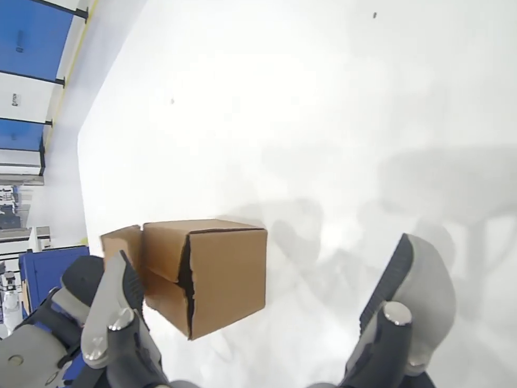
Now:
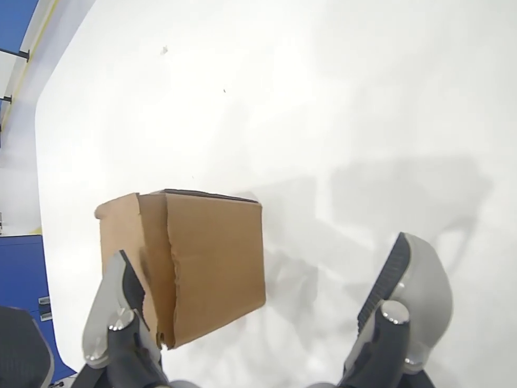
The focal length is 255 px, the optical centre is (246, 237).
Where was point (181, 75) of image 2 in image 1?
[185, 121]
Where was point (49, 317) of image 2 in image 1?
hidden
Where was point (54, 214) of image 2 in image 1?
[98, 229]
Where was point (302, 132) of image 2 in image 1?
[265, 167]
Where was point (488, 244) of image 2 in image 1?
[377, 243]
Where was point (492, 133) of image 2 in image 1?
[375, 168]
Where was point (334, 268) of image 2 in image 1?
[290, 264]
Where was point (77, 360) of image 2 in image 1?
hidden
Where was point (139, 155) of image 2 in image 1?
[160, 181]
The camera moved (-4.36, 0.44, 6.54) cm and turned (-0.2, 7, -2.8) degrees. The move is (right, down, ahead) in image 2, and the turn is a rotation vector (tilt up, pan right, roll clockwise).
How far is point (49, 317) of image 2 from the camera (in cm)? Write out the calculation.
In image 1: hidden, so can't triangulate
Estimated depth: about 106.9 cm
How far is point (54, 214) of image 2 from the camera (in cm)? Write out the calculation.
In image 1: (98, 229)
Lens distortion: too large to triangulate
Estimated depth: about 50.0 cm
